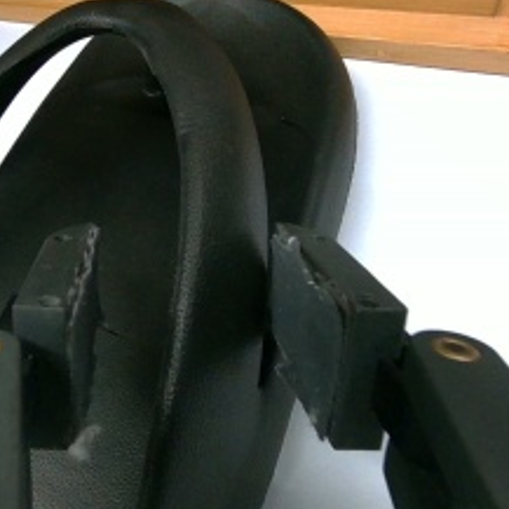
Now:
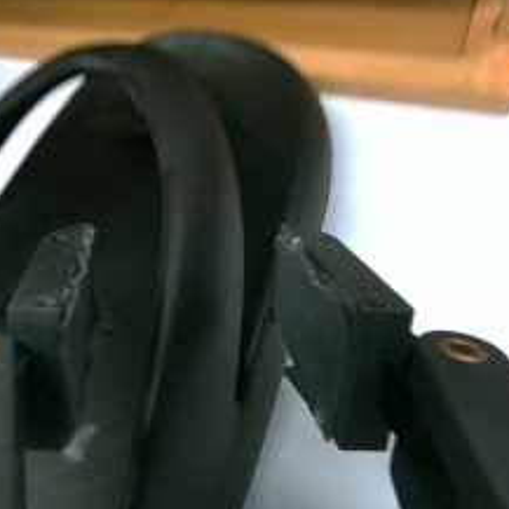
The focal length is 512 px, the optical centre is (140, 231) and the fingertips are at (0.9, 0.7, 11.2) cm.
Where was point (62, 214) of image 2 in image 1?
[68, 185]
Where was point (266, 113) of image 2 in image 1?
[285, 76]
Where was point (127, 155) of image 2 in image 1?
[137, 123]
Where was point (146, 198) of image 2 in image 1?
[158, 169]
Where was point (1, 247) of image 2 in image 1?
[3, 220]
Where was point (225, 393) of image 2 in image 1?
[248, 380]
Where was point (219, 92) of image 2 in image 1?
[235, 53]
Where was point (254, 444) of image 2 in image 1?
[276, 436]
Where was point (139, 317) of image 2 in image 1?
[145, 311]
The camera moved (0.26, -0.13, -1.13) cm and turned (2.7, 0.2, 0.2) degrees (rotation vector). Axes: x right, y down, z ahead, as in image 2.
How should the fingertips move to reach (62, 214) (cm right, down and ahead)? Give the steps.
Match in image 1: (68, 185)
Lens distortion: small
Corrected for the turn = (68, 185) rotated by (-2.7, -0.2, -0.2) degrees = (66, 209)
Parallax in y = 209 − 214 = -5 px, too small to triangulate
Depth by eye ≈ 19.0 cm
Right of the camera = (x − centre x) × depth ÷ focal length = (62 − 140) × 19.0 ÷ 512 = -2.9 cm
Down from the camera = (y − centre y) × depth ÷ focal length = (214 − 231) × 19.0 ÷ 512 = -0.6 cm
From the fingertips = (right, down, depth) − fingertips = (-2.9, -0.6, 19.0) − (0.9, 0.7, 11.2) = (-3.8, -1.3, 7.8) cm
Is that point where the fingertips would close? no
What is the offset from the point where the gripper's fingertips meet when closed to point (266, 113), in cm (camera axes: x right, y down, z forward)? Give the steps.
Match in image 1: (285, 76)
Lens distortion: small
Corrected for the turn = (285, 76) rotated by (-2.7, -0.2, -0.2) degrees = (281, 102)
Parallax in x = 281 − 266 = 15 px
Pixels from centre = 281 − 140 = 141 px
Depth = (focal length × move right − pixels from centre × move ahead) ÷ parallax = (512 × 0.26 − 141 × (-1.13)) ÷ 15 = (133.12 − (-159.33)) ÷ 15 = 292.45 ÷ 15 = 19.5 cm
Right of the camera = (x − centre x) × depth ÷ focal length = (266 − 140) × 19.5 ÷ 512 = 4.8 cm
Down from the camera = (y − centre y) × depth ÷ focal length = (113 − 231) × 19.5 ÷ 512 = -4.5 cm
From the fingertips = (right, down, depth) − fingertips = (4.8, -4.5, 19.5) − (0.9, 0.7, 11.2) = (3.9, -5.2, 8.3) cm
Is that point where the fingertips would close? no
